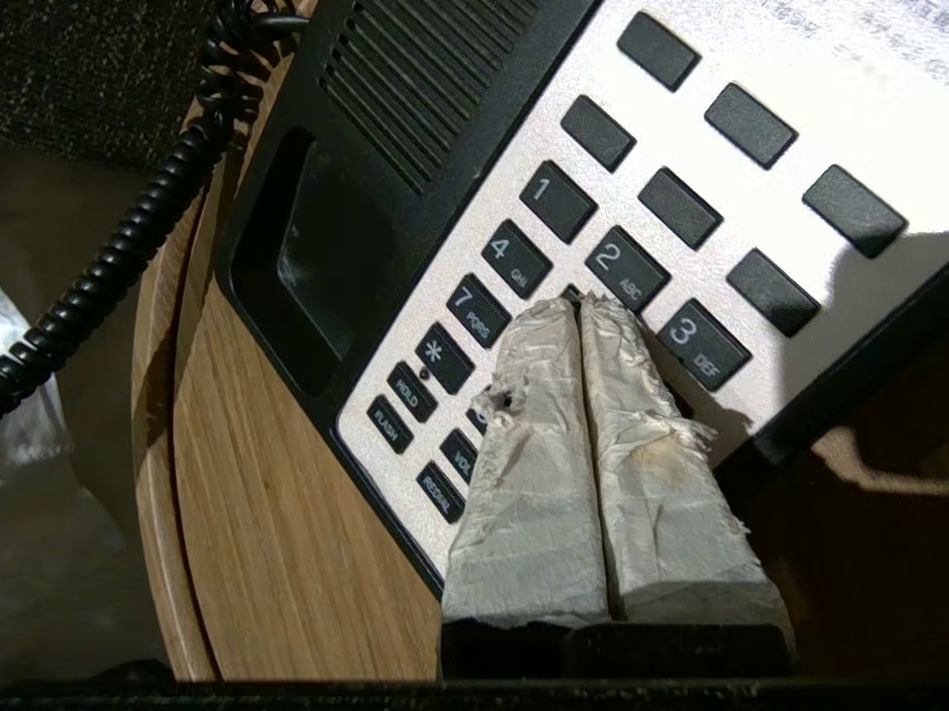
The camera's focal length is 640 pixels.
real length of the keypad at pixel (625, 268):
14 millimeters
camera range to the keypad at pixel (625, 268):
118 millimeters
